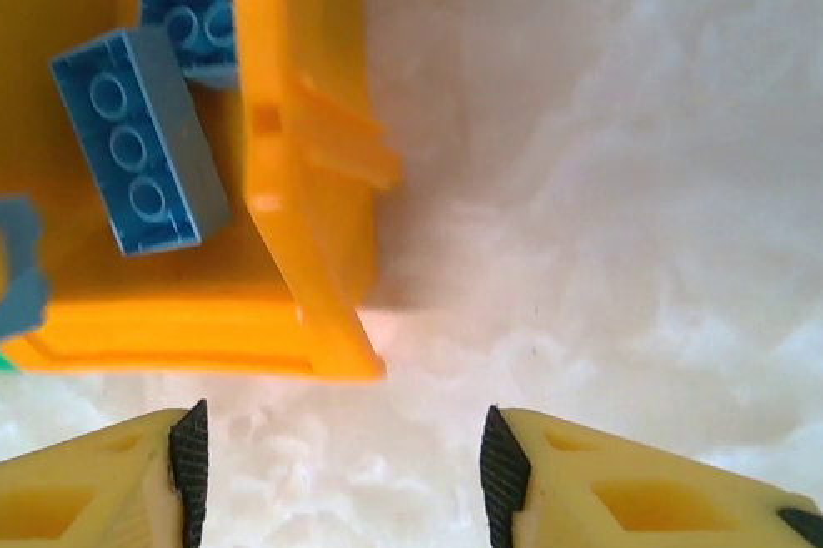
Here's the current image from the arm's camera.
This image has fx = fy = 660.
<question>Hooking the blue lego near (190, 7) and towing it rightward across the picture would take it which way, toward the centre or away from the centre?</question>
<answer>Toward the centre.</answer>
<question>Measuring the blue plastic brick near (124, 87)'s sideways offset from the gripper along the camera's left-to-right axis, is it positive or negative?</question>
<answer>Negative.</answer>
